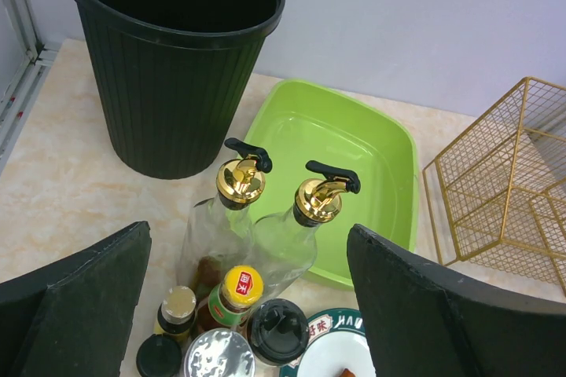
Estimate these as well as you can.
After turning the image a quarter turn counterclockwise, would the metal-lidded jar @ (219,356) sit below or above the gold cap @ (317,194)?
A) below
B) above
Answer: A) below
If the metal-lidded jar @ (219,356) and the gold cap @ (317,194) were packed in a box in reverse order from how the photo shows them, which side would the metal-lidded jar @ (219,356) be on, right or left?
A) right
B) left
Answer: A) right
